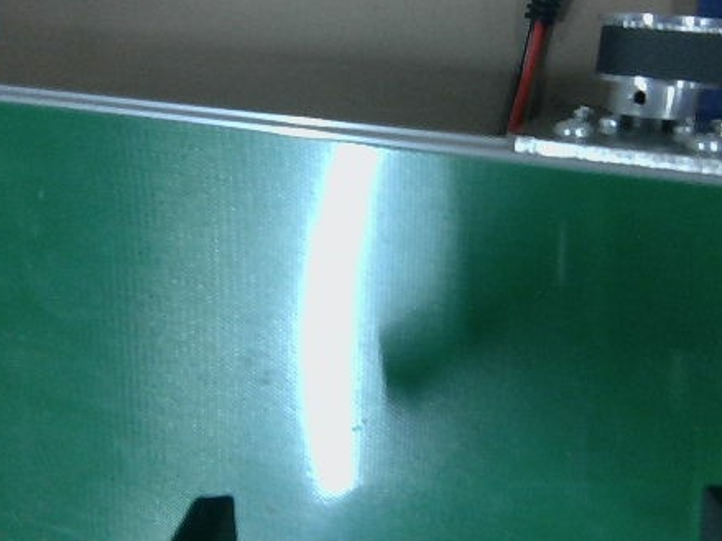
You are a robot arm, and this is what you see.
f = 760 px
[request] the spot at pixel (277, 536) further than 80 mm from cam
[reply] Yes.
[request] Please report the distance between the lens and the spot at pixel (398, 188). Use a full sentence.
[reply] In camera coordinates, the spot at pixel (398, 188) has a depth of 156 mm.
[request] What distance is the spot at pixel (290, 349) from the camera at? Tell me briefly.
[reply] The spot at pixel (290, 349) sits 177 mm from the camera.
[request] From the camera's point of view, how much farther is the spot at pixel (361, 306) than the spot at pixel (546, 170)? Use a full sentence.
[reply] With the spot at pixel (546, 170) set to zero depth, the spot at pixel (361, 306) sits at 24 mm.
[request] Could you estimate how far the spot at pixel (638, 138) is from the camera? Use a full sentence.
[reply] The range from the camera to the spot at pixel (638, 138) is 147 mm.
[request] Quick check: how far is the spot at pixel (290, 349) from the spot at pixel (398, 188)? Use a full sentence.
[reply] A string stretched from the spot at pixel (290, 349) to the spot at pixel (398, 188) would measure 47 mm.
[request] What's the depth to the spot at pixel (73, 180)? Use a full sentence.
[reply] The z-distance from the camera to the spot at pixel (73, 180) is 187 mm.
